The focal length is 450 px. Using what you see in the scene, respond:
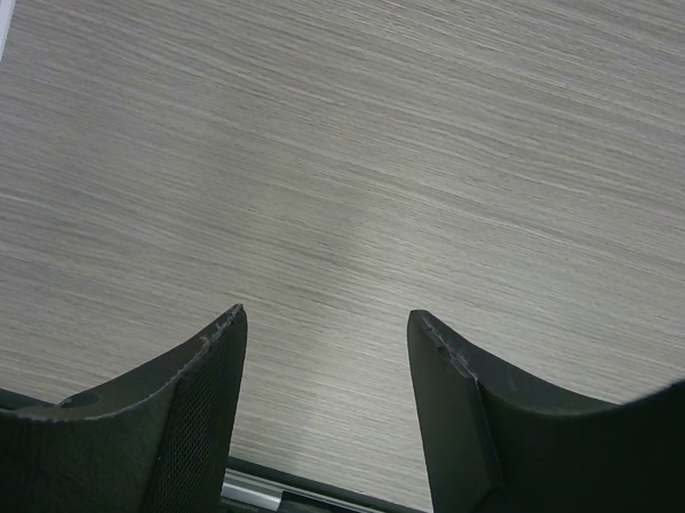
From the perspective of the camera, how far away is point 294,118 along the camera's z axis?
1.027ft

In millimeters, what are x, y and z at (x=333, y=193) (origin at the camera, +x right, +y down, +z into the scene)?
(-6, -44, 316)

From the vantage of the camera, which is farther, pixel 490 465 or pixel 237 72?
pixel 237 72

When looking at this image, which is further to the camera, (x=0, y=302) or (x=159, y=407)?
(x=0, y=302)

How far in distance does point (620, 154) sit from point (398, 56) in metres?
0.173

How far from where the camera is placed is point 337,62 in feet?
1.023

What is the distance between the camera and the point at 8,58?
30.7cm

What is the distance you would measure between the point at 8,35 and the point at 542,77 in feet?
1.215

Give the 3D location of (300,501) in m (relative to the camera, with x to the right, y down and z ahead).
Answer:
(-0.032, 0.183, 0.330)

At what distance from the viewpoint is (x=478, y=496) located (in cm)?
8.0

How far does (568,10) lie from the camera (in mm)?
313

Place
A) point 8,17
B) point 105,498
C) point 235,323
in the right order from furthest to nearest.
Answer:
1. point 8,17
2. point 235,323
3. point 105,498

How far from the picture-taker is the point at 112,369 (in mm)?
319

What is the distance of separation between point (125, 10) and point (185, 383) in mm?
316

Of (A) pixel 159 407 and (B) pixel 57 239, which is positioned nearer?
(A) pixel 159 407

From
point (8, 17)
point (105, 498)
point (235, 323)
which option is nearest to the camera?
point (105, 498)

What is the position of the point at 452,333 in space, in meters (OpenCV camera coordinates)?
(0.029, 0.021, 0.120)

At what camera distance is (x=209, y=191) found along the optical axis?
0.314m

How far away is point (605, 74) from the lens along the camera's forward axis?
316 millimetres

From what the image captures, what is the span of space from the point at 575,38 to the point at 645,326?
0.699 ft

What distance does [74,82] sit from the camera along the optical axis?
0.308m

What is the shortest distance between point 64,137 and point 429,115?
10.02 inches

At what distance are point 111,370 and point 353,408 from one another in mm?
177
